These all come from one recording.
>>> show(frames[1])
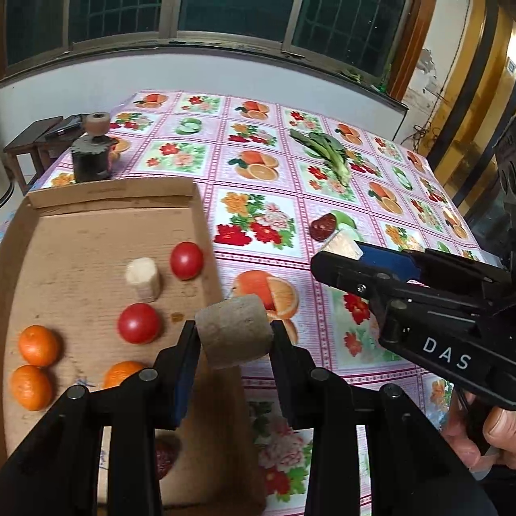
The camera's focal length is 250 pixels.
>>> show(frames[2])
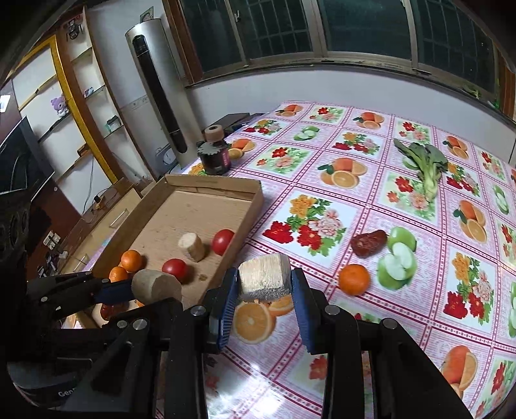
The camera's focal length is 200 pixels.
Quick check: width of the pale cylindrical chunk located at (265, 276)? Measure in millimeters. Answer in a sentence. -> It measures about 29 millimetres.
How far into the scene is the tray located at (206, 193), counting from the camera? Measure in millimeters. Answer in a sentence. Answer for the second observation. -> It's 332 millimetres away.
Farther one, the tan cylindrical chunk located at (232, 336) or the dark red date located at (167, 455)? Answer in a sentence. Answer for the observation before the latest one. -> I think the dark red date.
